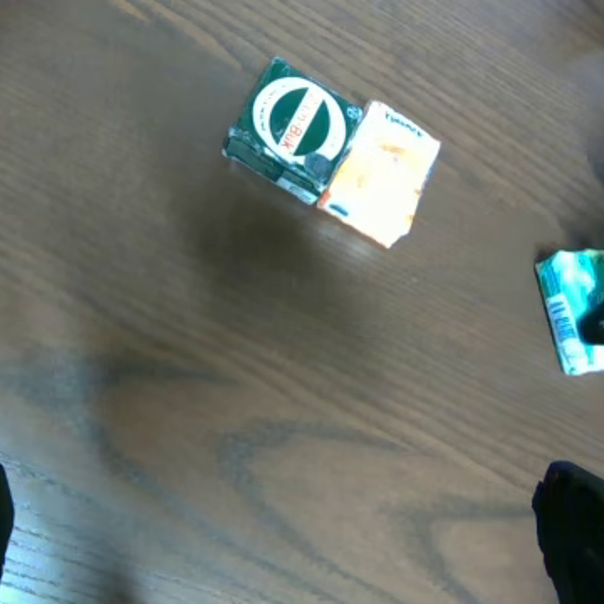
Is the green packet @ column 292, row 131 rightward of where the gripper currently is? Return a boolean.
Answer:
true
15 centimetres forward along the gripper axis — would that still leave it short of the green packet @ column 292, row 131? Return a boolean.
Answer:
true
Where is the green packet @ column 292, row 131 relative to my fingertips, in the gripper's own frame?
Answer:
1.4 centimetres to the right / 2.4 centimetres up / 24.6 centimetres forward
